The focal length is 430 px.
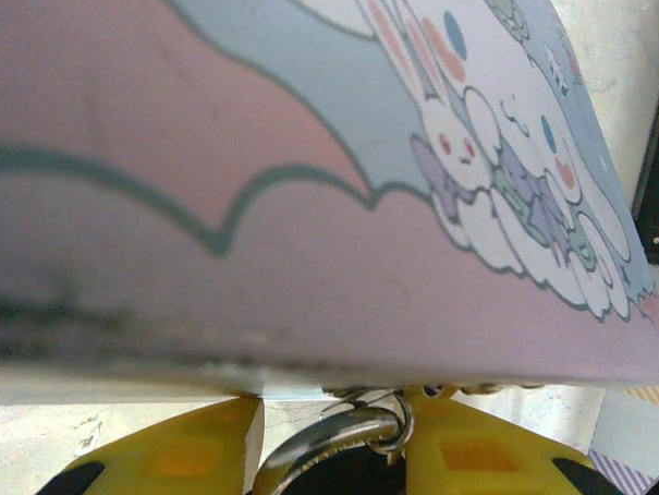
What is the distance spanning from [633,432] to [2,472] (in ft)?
2.23

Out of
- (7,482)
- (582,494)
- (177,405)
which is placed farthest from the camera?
(177,405)

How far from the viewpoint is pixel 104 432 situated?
0.14m

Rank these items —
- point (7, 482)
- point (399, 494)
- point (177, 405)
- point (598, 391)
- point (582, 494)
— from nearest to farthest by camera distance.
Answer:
point (582, 494)
point (399, 494)
point (7, 482)
point (177, 405)
point (598, 391)

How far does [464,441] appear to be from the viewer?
0.07 m

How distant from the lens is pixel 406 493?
72 millimetres

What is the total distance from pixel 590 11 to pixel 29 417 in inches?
16.23

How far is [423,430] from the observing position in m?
0.07

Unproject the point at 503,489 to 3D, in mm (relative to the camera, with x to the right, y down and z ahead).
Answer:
(24, 33, 58)

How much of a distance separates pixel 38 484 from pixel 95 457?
0.09 m

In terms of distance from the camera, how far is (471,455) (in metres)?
0.07

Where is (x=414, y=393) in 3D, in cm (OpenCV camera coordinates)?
(1.7, 2.9, 8.5)

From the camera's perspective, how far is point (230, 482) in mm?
61

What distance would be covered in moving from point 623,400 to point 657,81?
1.313ft

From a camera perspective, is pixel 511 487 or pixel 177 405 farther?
pixel 177 405

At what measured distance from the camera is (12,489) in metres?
0.12

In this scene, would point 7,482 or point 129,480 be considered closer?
point 129,480

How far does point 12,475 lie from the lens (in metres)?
0.12

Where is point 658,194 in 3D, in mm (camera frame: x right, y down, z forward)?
(342, -55, 448)

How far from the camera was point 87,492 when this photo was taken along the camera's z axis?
0.181 ft
